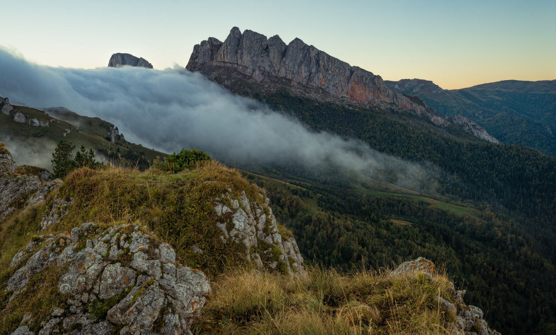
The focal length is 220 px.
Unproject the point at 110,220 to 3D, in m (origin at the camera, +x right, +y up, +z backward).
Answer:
(-5.70, -1.81, -7.36)

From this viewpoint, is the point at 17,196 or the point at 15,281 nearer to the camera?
the point at 15,281

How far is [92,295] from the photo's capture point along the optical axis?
4.07m

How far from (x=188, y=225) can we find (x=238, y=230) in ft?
7.08

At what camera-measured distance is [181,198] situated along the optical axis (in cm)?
965

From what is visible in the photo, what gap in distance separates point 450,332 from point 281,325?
11.2ft

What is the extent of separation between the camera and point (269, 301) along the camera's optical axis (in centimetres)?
529

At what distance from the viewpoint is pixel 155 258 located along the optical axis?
4879mm

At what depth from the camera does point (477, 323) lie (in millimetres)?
5258

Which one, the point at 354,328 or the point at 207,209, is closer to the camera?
the point at 354,328

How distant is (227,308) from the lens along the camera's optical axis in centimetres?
508

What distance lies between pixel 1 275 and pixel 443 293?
10.3m

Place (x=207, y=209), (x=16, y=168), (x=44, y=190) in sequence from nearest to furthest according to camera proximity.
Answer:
1. (x=207, y=209)
2. (x=44, y=190)
3. (x=16, y=168)

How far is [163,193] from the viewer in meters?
9.77

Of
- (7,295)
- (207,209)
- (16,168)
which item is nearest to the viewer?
(7,295)

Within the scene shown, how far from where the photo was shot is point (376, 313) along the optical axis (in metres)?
4.67

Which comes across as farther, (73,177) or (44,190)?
(44,190)

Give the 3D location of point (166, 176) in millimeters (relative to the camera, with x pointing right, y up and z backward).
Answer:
(-5882, -461, -11430)

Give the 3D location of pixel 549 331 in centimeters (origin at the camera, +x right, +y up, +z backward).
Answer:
(9512, -5725, -7575)

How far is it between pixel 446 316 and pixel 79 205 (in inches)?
489

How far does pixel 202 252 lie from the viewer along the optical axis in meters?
8.55

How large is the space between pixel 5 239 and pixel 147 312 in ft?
35.8

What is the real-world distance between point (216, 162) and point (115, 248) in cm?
870
